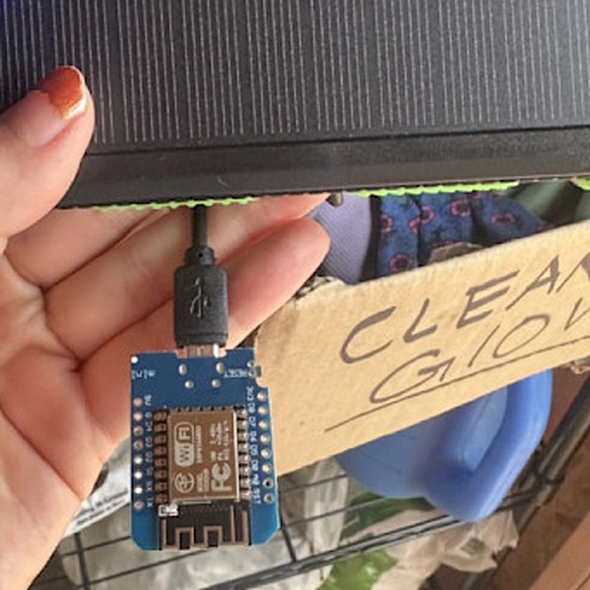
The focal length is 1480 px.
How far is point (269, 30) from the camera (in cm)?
24.4
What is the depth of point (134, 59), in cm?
24.4
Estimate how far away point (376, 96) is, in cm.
24.7
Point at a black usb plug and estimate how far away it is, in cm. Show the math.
Pixel: (201, 295)
Edges: (199, 205), (203, 352)
Size in pixels = sqrt((203 - 199)**2 + (352 - 205)**2) = 147 px
Physical size ~ 2.5 cm
Distance from the camera = focal length * physical size / size in pixels = 1480 * 2.5 / 147 = 25.2 cm
